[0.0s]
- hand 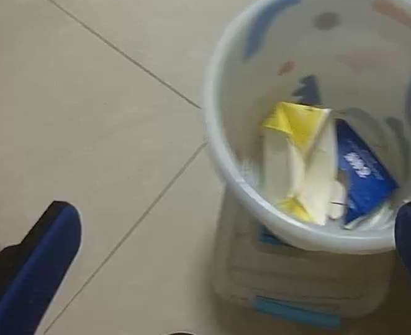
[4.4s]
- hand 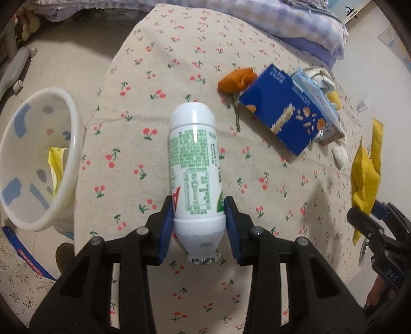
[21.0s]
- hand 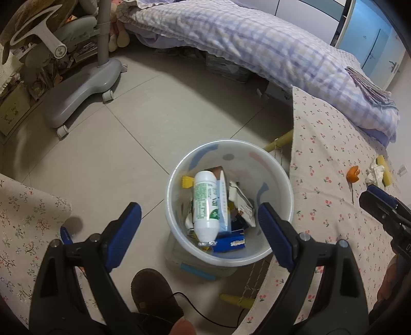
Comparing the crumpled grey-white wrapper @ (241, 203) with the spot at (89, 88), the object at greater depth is the spot at (89, 88).
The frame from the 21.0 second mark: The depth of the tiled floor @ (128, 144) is 0.583 m.
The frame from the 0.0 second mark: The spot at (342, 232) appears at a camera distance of 0.186 m.
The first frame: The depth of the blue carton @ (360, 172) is 0.349 m.
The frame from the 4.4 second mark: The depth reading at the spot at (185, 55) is 0.168 m.
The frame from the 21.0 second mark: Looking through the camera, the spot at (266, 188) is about 0.266 m away.
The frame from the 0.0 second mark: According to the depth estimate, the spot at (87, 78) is 0.588 m from the camera.
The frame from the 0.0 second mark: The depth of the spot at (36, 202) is 0.533 m.
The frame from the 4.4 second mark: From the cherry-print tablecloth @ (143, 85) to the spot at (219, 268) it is 0.199 m.
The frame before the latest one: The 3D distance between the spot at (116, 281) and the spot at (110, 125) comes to 0.150 m.
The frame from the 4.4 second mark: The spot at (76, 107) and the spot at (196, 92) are 0.137 m apart.
